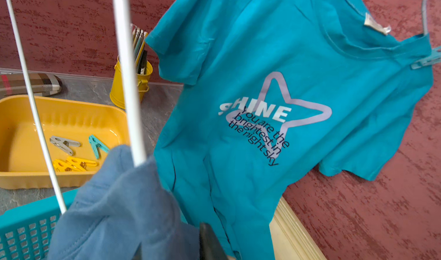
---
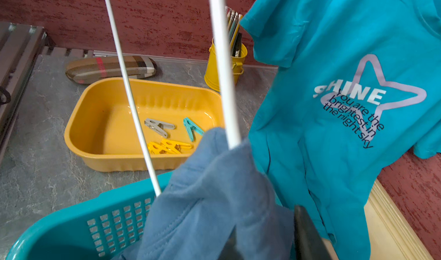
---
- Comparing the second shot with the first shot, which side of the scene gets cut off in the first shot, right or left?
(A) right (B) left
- B
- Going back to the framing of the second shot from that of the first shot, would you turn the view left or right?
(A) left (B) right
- A
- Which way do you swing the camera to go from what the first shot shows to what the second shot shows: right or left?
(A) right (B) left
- B
